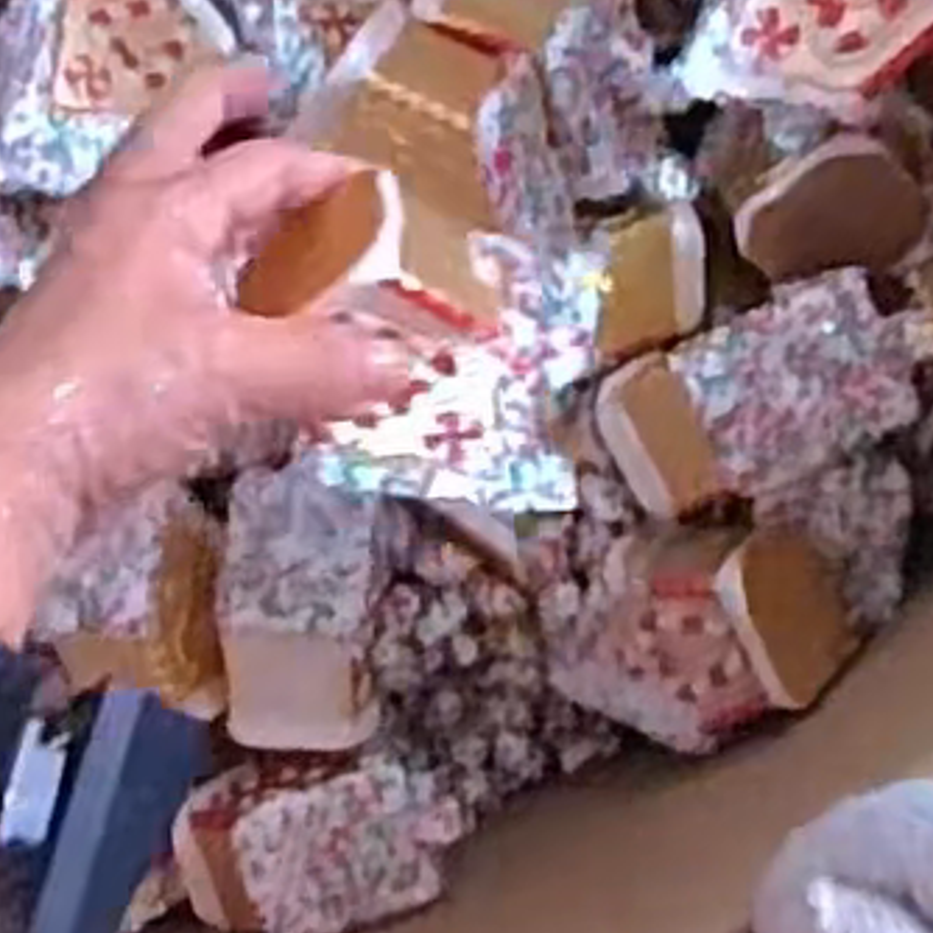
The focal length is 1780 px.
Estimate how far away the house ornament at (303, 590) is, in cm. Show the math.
Endpoints: (303, 464), (303, 752)
True size: about 8.9 cm
Apparent size = 752 - 464 = 288 px
Distance from the camera = focal length * true size / apparent size = 1780 * 8.9 / 288 = 55.0 cm
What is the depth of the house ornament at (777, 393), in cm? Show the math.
Endpoints: (613, 466), (916, 324)
True size: about 9.6 cm
Apparent size = sqrt((916 - 613)^2 + (466 - 324)^2) = 335 px
Distance from the camera = focal length * true size / apparent size = 1780 * 9.6 / 335 = 51.0 cm
